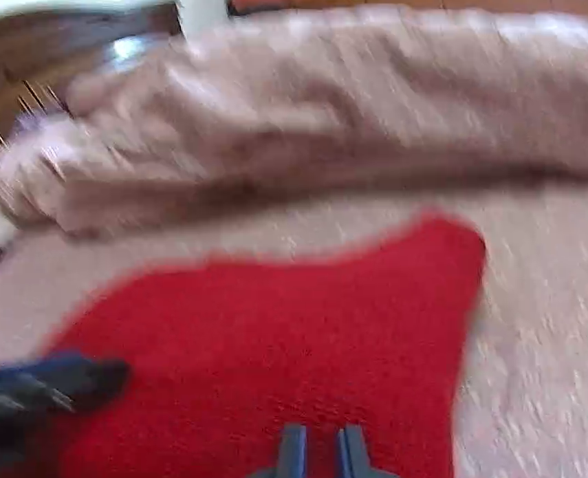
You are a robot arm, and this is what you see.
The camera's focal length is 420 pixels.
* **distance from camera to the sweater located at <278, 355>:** 0.15 meters
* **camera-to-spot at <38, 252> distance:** 0.60 meters
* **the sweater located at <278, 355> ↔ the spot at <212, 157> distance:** 0.34 meters
